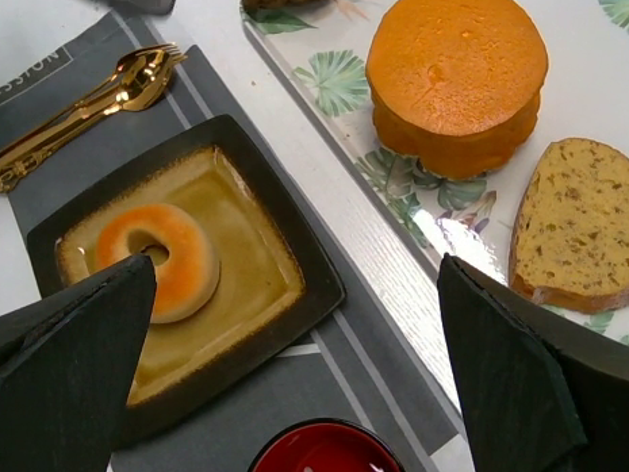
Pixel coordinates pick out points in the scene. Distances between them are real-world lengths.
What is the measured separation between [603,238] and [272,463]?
24.6 cm

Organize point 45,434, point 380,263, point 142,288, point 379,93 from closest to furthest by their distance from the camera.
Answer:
point 45,434 → point 142,288 → point 379,93 → point 380,263

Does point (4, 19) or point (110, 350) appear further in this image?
point (4, 19)

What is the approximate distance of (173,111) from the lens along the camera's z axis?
18.53 inches

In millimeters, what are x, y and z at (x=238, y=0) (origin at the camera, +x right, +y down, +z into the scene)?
(-75, -233, 511)

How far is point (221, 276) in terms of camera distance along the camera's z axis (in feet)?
1.31

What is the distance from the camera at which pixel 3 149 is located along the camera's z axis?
487 millimetres

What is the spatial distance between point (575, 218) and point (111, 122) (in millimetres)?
392

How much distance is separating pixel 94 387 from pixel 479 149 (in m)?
0.30

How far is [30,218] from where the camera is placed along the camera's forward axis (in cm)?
45.8

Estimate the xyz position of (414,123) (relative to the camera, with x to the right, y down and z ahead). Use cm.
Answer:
(6.3, -7.1, 33.3)

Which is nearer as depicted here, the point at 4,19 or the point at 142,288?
the point at 142,288

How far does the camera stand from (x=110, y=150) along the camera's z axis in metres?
0.47

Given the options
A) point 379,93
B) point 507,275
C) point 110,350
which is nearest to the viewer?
point 110,350

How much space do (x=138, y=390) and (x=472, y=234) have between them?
26.1 centimetres

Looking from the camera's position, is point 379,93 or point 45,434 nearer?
point 45,434

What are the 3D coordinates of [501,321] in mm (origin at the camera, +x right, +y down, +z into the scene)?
(36, 16, 102)

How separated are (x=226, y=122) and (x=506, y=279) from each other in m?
0.25

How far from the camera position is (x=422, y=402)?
342mm

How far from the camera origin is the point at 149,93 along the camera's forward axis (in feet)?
1.54

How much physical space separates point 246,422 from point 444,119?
0.24 metres

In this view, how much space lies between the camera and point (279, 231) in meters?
0.39

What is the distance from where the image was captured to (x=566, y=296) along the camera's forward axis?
33.7 centimetres
